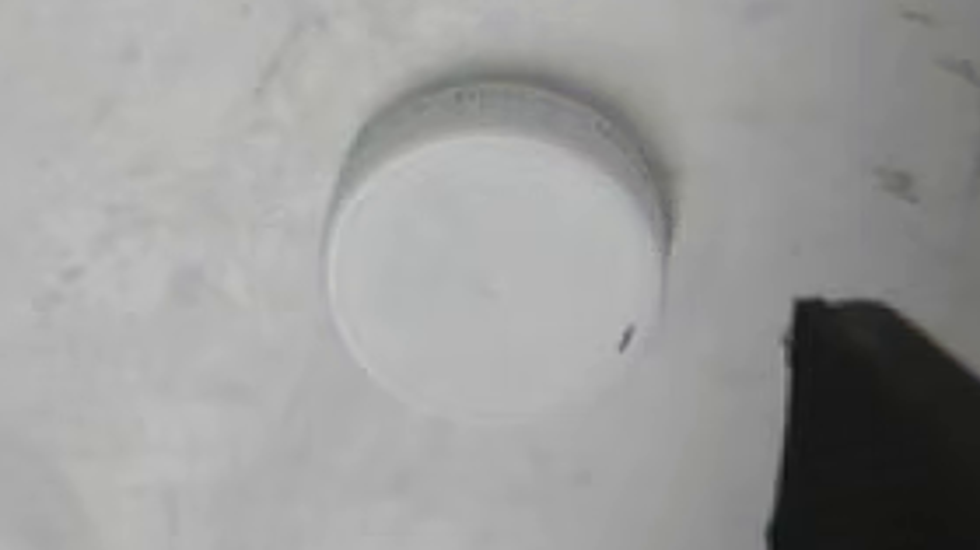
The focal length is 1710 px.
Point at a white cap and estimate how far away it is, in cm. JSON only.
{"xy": [495, 250], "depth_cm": 19.4}
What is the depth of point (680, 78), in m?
0.190
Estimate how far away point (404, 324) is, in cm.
19.9
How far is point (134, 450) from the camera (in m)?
0.219
